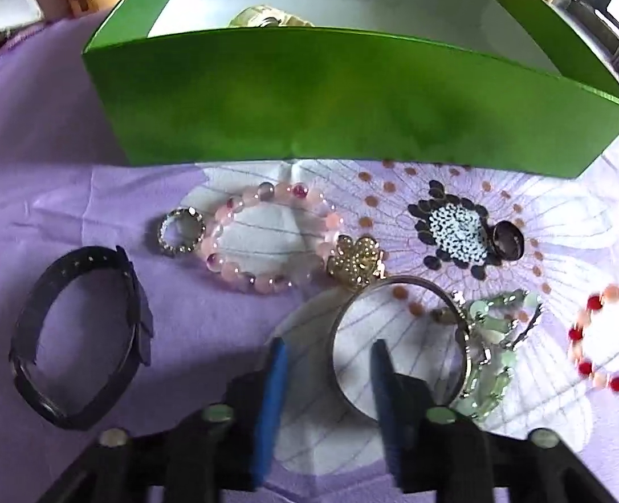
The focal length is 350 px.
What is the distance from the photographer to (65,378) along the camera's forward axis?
0.370 ft

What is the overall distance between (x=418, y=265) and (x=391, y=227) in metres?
0.022

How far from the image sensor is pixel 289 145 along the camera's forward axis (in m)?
0.158

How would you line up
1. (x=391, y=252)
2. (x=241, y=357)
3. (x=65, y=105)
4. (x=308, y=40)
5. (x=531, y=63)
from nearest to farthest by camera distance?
1. (x=308, y=40)
2. (x=241, y=357)
3. (x=391, y=252)
4. (x=65, y=105)
5. (x=531, y=63)

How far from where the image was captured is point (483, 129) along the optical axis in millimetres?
149

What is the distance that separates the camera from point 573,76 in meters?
0.167

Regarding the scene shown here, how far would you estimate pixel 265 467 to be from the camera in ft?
0.228

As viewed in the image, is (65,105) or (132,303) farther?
(65,105)

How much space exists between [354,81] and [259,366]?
114 mm

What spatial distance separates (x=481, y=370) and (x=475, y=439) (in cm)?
7.3

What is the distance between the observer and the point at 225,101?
0.129m

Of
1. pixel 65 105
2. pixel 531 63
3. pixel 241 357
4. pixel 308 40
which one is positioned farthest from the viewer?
pixel 531 63

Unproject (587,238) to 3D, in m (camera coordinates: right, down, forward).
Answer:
(0.171, -0.009, 0.166)

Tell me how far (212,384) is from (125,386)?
34 millimetres

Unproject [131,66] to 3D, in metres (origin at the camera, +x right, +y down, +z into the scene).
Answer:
(-0.067, -0.069, 0.105)

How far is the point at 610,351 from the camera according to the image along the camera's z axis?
136mm

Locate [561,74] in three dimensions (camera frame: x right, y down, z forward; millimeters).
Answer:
(178, -129, 178)

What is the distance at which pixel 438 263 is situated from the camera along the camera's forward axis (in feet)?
0.493

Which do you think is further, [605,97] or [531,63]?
[531,63]

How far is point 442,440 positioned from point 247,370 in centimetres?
7.9

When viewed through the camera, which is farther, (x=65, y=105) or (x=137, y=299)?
(x=65, y=105)

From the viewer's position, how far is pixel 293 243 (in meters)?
0.148
